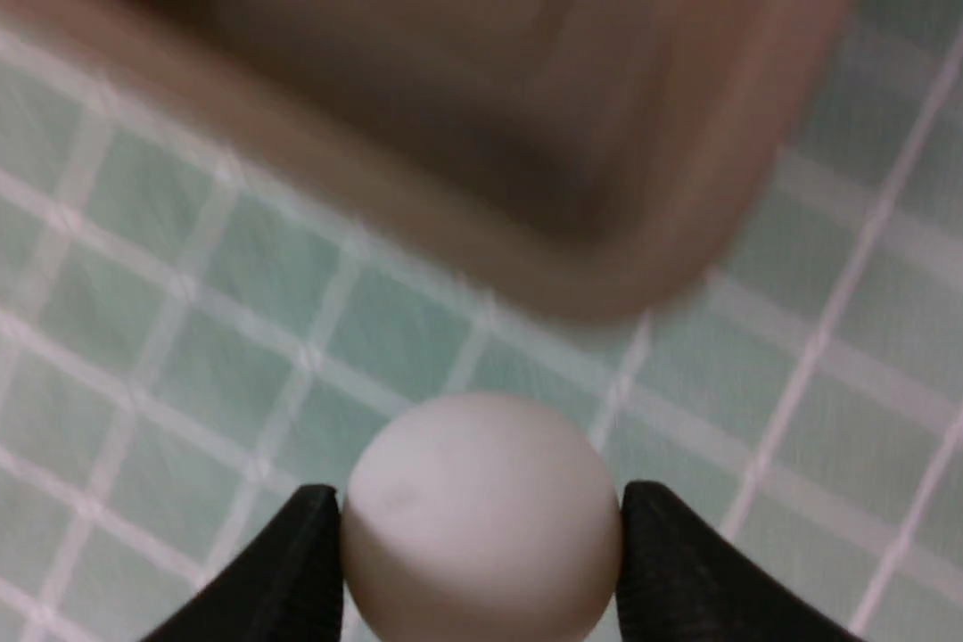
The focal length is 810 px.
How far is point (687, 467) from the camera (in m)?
0.266
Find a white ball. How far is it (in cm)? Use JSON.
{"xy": [480, 527], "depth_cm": 10.1}
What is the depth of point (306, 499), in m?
0.109
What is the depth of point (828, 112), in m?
0.253
